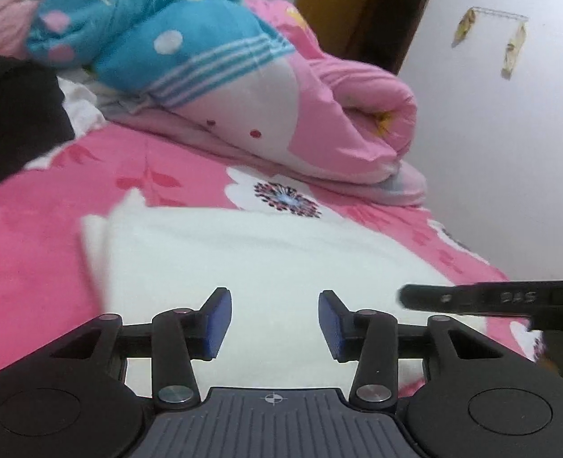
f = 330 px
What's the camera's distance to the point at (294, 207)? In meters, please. 0.596 meters or so.
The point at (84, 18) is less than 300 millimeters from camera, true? No.
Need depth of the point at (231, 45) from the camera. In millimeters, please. Around 554 millimeters.
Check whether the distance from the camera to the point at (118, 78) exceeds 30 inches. No.
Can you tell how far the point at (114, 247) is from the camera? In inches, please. Approximately 9.0 inches.
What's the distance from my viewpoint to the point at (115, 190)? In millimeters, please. Close to 387 millimeters.
